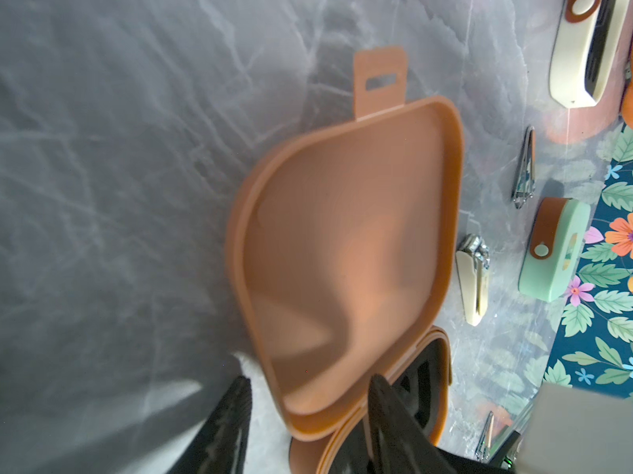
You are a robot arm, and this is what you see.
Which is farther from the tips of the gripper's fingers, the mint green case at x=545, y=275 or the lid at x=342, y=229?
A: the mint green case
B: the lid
A
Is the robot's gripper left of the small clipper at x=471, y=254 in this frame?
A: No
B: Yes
B
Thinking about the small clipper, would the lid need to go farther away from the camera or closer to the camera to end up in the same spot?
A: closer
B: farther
B
